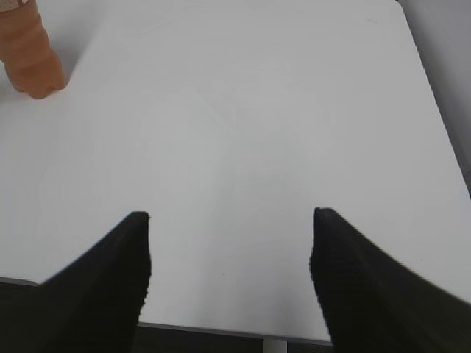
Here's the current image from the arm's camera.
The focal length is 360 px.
In order to align with the bottle at (33, 66), should the arm translate left or right? -> left
what's the forward distance to the bottle at (33, 66) from the fingertips along the tool axis
A rough figure will do. -> 326 mm
